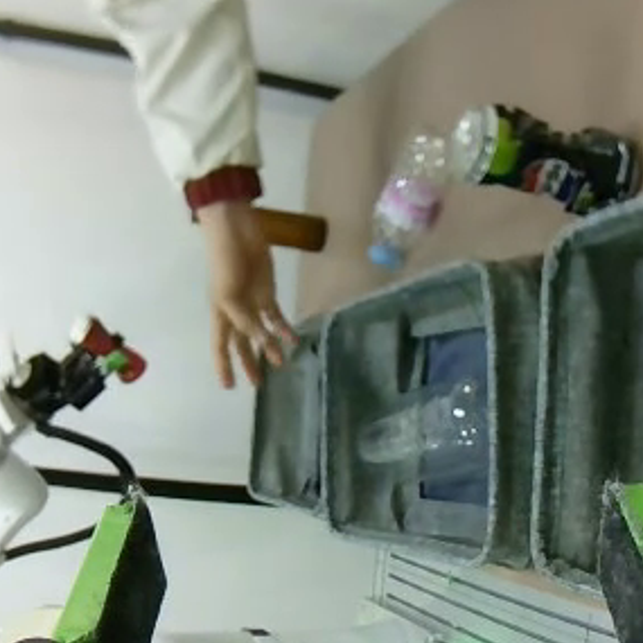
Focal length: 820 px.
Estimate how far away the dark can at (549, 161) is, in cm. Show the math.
Actual span: about 14.0 cm
Endpoints: (453, 136), (639, 185)
Apparent span = sqrt((639 - 453)^2 + (185 - 136)^2) = 192 px
Depth = focal length * actual span / apparent span = 820 * 14.0 / 192 = 59.8 cm
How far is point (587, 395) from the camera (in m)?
0.498
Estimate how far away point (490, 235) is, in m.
0.755
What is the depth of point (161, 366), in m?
1.634
